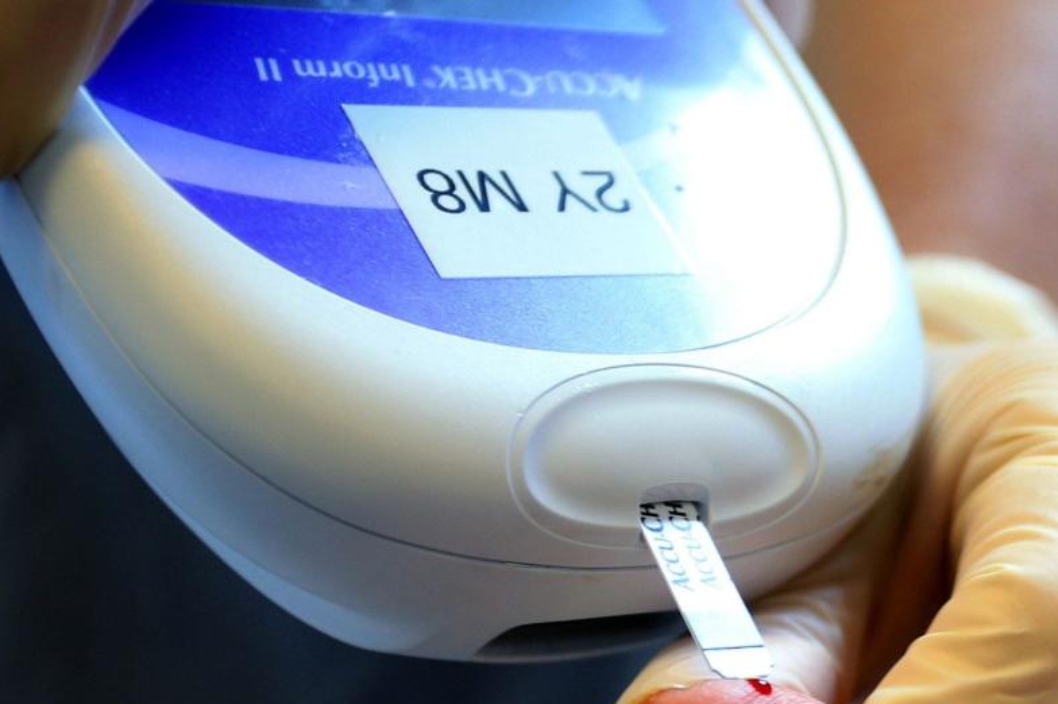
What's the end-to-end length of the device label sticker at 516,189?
Around 0.040 meters.

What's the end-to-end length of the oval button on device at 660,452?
Around 0.031 meters.

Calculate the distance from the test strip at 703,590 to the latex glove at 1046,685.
Around 0.036 meters.

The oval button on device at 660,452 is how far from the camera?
Around 0.252 meters.

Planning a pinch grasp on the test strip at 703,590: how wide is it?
Around 0.006 meters.

